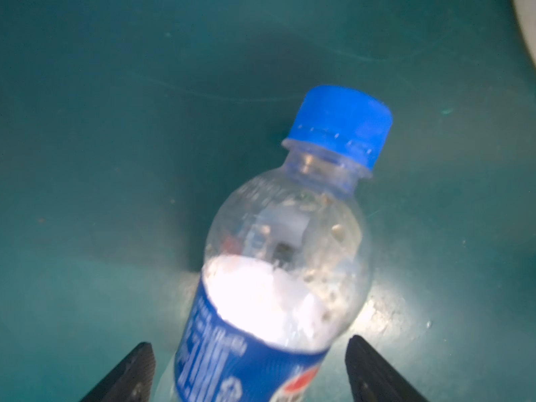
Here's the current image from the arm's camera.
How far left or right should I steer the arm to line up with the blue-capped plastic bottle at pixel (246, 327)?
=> right: 1 millimetre
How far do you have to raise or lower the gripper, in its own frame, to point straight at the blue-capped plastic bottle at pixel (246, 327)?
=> up: 29 millimetres
